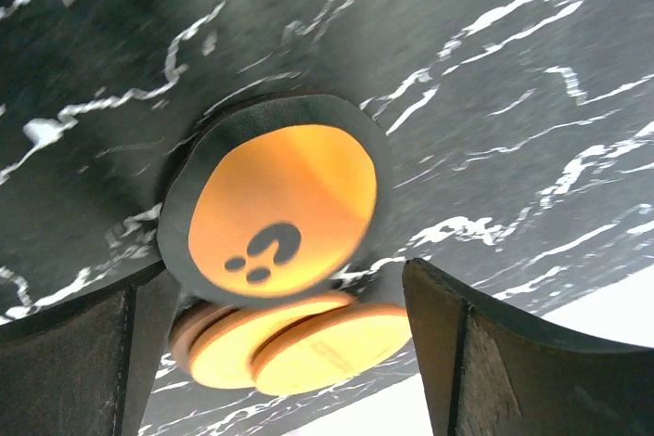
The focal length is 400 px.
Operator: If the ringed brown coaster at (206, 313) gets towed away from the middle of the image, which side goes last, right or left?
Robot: Right
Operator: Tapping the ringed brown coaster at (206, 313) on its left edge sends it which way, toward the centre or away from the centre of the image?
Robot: Toward the centre
